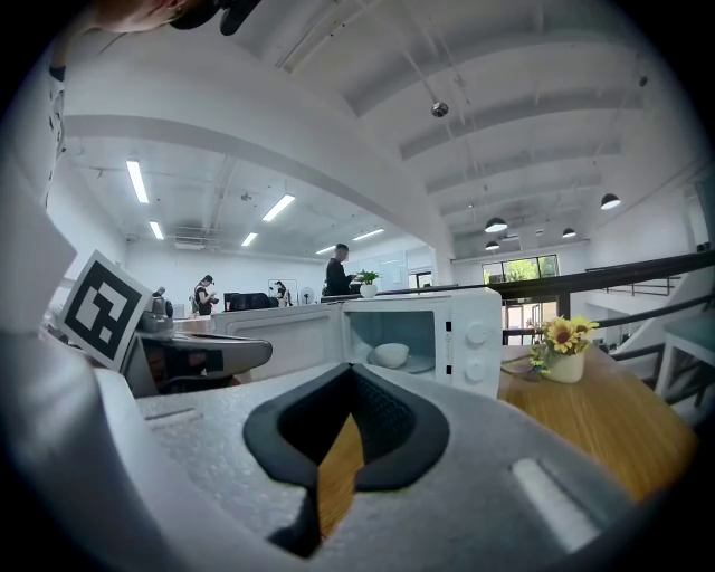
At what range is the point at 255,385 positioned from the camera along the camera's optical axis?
2.72 inches

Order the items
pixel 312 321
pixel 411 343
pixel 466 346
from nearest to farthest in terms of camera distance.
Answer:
pixel 466 346 < pixel 312 321 < pixel 411 343

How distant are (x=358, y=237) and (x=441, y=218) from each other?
2.605m

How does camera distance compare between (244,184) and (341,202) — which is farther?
(341,202)

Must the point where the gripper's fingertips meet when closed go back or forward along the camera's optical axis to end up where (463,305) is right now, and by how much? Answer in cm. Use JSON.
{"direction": "forward", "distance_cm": 19.2}

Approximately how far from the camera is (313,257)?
612.5 centimetres

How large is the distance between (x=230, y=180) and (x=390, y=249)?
15.011 feet

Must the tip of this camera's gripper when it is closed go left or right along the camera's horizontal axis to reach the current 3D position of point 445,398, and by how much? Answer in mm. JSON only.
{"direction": "right", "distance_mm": 48}

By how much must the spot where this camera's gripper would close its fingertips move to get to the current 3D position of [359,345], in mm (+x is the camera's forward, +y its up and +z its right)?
(507, -179, 21)

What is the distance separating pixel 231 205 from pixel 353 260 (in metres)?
4.041

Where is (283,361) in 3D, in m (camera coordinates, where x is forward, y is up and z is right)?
(0.400, -0.202, -0.188)

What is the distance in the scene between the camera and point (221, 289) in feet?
15.497

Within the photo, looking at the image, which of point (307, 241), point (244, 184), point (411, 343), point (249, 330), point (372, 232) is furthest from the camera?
point (307, 241)

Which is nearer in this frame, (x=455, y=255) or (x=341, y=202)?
(x=341, y=202)

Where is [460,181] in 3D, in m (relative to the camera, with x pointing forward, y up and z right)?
(3.178, 2.356, 2.424)

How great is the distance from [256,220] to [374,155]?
3.817 m

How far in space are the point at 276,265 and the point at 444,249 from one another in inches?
221.63

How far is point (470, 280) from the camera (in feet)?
16.472

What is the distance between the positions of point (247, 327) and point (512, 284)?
0.966 meters

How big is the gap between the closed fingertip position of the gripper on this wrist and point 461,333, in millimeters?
295

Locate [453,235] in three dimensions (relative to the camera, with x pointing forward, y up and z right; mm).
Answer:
(5239, 1678, 3357)

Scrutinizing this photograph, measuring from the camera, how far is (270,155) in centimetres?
110.2

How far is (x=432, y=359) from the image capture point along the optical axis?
479mm

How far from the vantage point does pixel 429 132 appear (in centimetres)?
222.8

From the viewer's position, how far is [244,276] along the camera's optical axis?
5231mm

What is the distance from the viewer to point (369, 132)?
2119 mm

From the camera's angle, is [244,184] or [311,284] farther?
[311,284]
